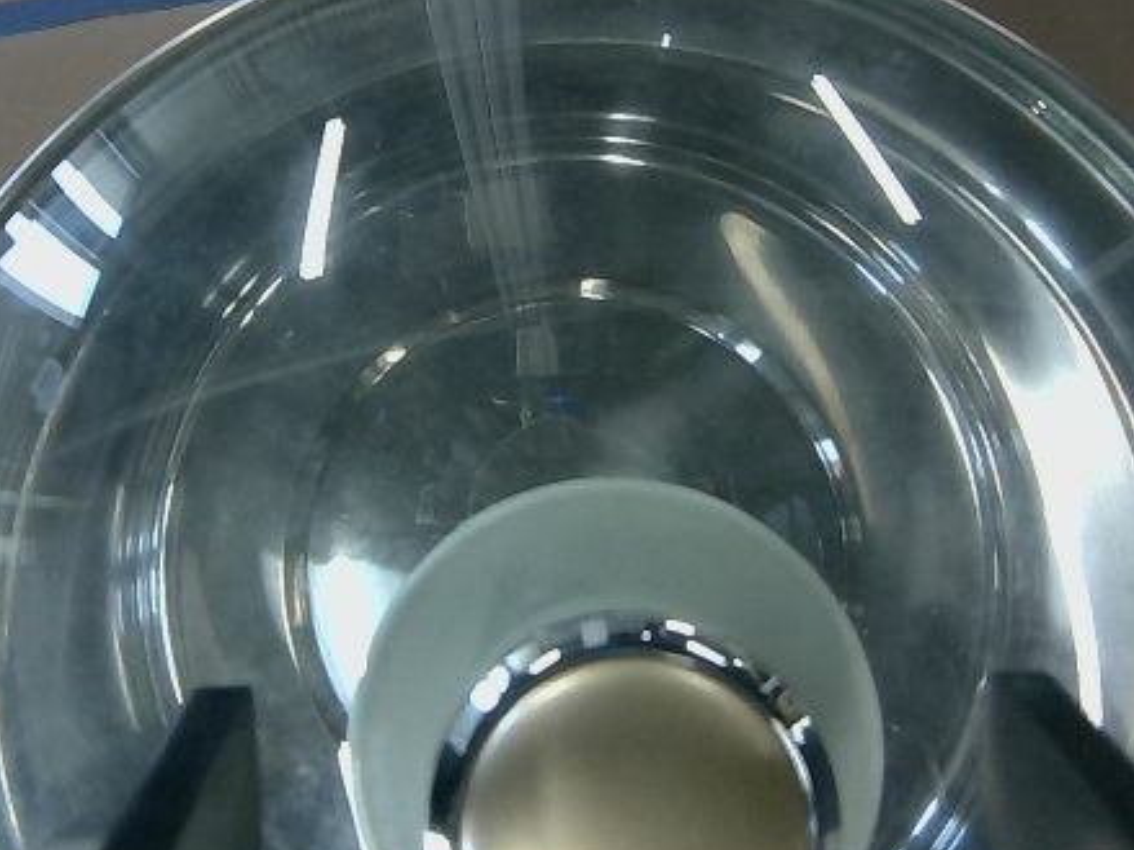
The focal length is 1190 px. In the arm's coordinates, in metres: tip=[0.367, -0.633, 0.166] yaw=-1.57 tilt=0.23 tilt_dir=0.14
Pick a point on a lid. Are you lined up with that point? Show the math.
Lid: pixel (94, 443)
Where the gripper would land: (613, 704)
Offset right in the image ~ -0.088 m
Offset up in the image ~ 0.035 m
Image right, in the arm's axes = (cos(yaw), sin(yaw)) = (cos(-1.57), sin(-1.57)) = (0.001, -1.000)
Image up, in the arm's axes = (-sin(yaw), cos(yaw)) = (1.000, 0.001)
Move = offset right * image right + offset up * image up = -0.088 * (0.001, -1.000) + 0.035 * (1.000, 0.001) = (0.035, 0.088) m
New position = tip + move = (0.367, -0.633) + (0.035, 0.088) = (0.402, -0.545) m
Length of the move = sqrt(0.035**2 + 0.088**2) = 0.095 m
Lined up (within 0.02 m)? 0.095 >= 0.02, so no
